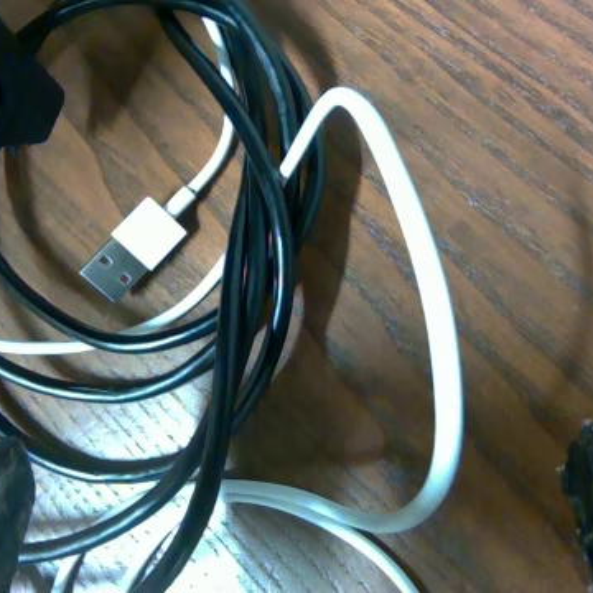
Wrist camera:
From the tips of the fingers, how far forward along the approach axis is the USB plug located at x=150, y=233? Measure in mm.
61 mm
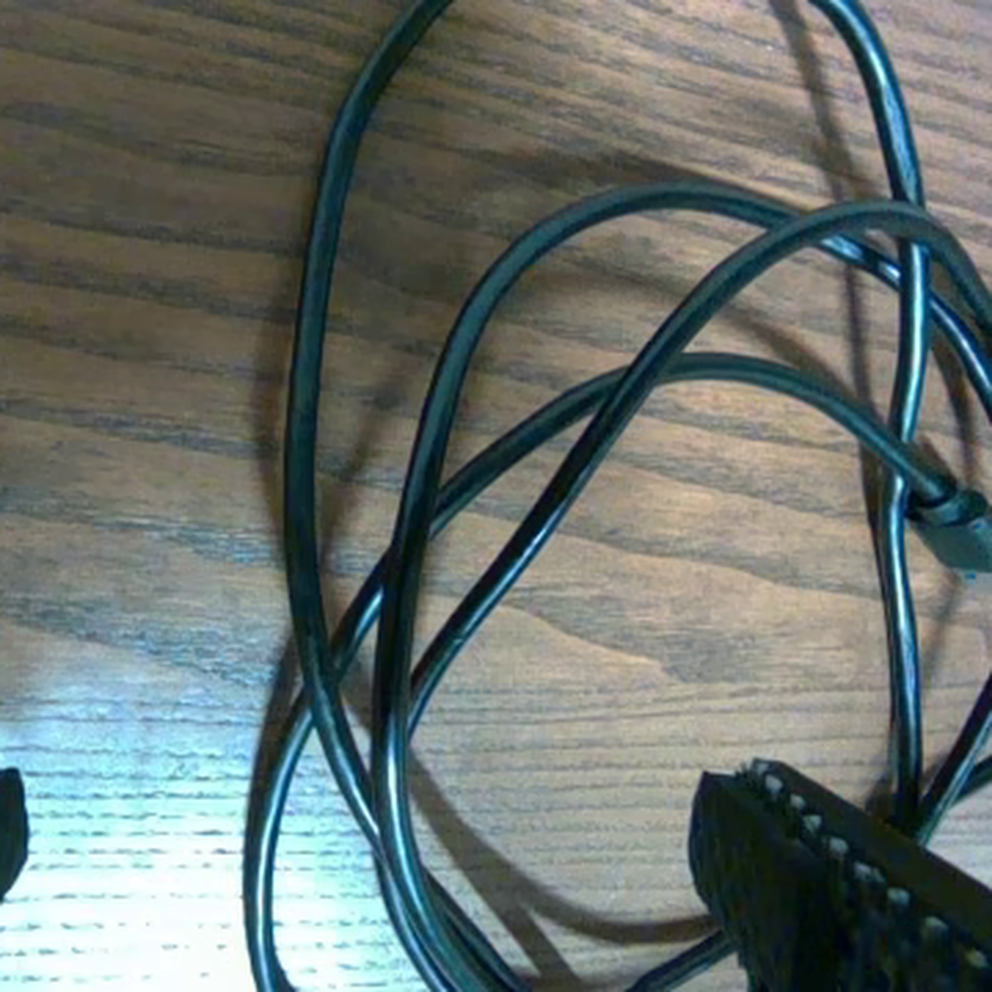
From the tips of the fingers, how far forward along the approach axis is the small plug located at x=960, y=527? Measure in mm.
84 mm
